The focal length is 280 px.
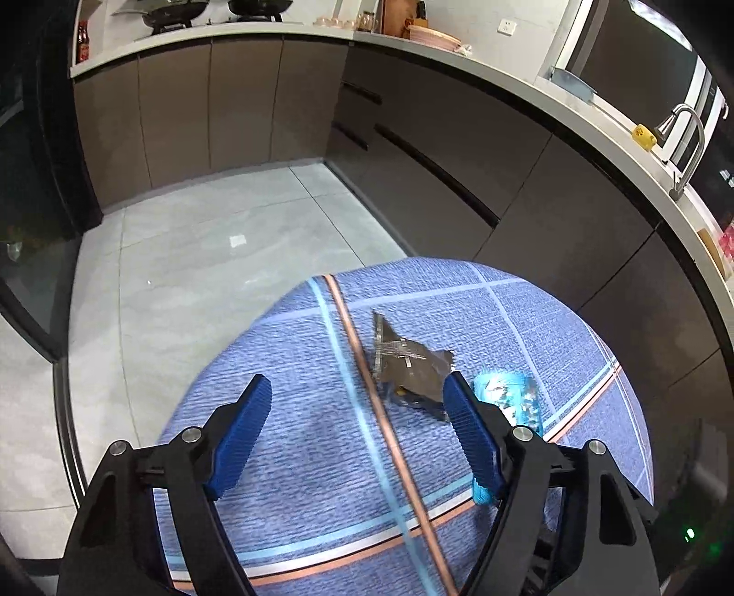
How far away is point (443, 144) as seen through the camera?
749 mm

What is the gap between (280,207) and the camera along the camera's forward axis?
110.3 centimetres

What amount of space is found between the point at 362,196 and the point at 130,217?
3.577ft

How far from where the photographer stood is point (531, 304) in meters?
0.261

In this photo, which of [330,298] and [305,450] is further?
[330,298]

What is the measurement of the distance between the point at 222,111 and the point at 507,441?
52.48 inches

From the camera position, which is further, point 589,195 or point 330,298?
point 589,195

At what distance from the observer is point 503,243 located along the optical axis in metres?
0.710

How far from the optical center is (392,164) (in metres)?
0.975

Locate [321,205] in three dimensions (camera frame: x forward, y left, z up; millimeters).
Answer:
(1168, 173, 441)

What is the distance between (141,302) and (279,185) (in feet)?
2.651

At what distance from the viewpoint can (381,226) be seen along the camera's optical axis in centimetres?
116.6

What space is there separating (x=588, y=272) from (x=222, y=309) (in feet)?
3.311

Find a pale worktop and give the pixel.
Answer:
(494, 73)

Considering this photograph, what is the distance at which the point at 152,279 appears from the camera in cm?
77.1

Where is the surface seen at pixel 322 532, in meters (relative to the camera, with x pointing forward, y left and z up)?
(0.116, 0.021, -0.123)

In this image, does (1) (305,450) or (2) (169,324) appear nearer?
(1) (305,450)

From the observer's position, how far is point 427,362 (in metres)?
0.162
